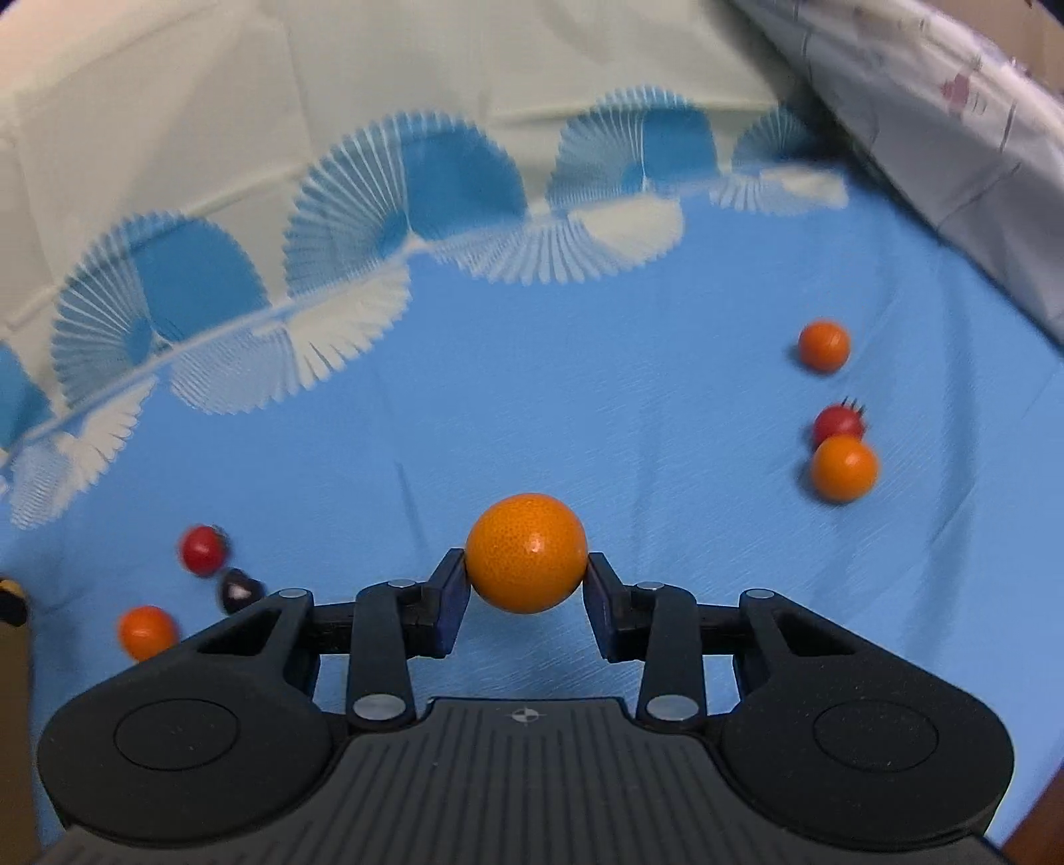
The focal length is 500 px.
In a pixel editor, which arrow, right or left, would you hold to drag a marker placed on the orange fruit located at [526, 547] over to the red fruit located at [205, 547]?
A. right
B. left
B.
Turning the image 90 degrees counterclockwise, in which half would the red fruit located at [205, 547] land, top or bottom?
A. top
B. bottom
B.
